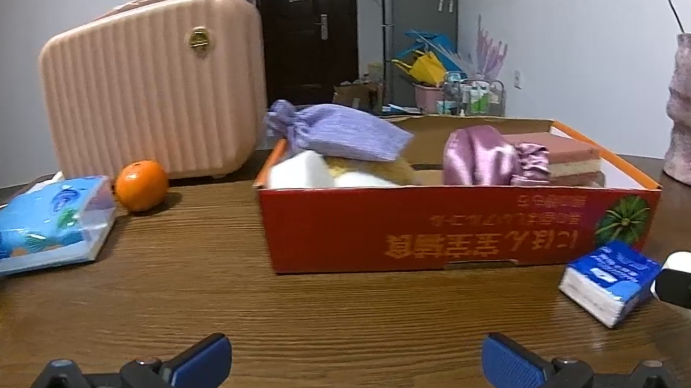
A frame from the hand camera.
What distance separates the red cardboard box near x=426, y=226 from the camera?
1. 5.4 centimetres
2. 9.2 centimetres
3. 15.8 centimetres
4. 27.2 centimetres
4
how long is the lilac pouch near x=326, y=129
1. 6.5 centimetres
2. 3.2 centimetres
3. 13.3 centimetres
3
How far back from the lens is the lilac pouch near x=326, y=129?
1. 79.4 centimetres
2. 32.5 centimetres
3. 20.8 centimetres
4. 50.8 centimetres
2
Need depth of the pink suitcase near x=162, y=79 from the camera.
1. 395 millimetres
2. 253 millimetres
1
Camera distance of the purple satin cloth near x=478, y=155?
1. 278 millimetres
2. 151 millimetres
1
